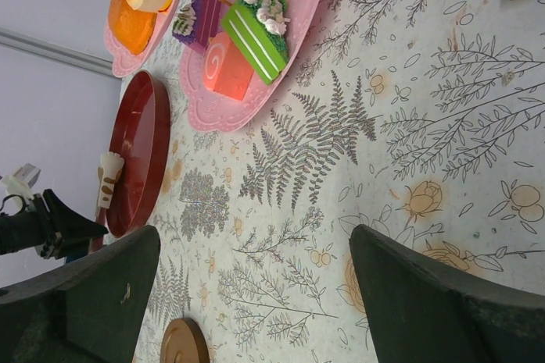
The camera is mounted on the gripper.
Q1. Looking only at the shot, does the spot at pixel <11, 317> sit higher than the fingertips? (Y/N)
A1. N.

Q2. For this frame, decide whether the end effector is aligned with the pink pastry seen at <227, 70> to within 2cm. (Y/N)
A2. N.

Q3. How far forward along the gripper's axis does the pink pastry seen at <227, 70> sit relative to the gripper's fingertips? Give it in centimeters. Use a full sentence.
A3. Along the gripper's pointing direction, the pink pastry seen at <227, 70> lies ahead of the fingertips by 21.0cm.

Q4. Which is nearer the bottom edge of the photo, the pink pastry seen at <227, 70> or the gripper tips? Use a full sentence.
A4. The gripper tips are nearer the bottom of the photo than the pink pastry seen at <227, 70>.

